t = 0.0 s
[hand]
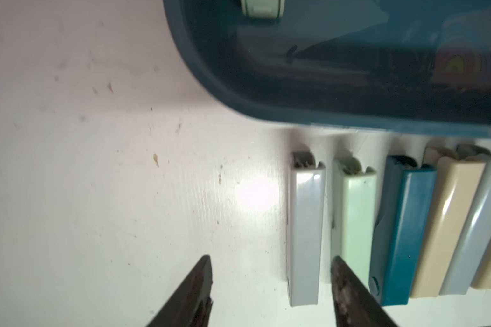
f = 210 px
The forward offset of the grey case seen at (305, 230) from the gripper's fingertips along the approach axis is 0.065 metres.
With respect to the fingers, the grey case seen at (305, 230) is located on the right.
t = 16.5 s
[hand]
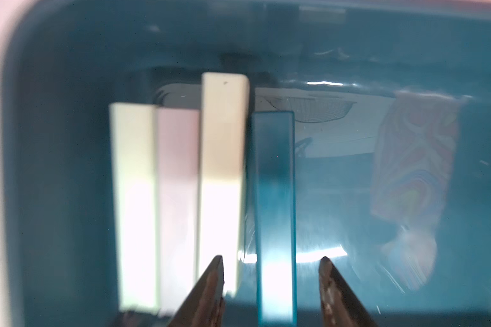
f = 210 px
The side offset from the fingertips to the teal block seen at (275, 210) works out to 0.005 metres to the right.
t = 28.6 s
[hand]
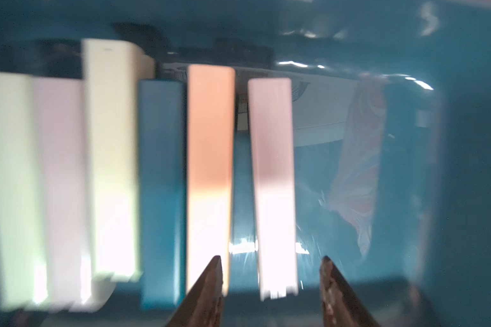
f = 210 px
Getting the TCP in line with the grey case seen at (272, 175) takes 0.003 metres to the right and 0.011 metres up.
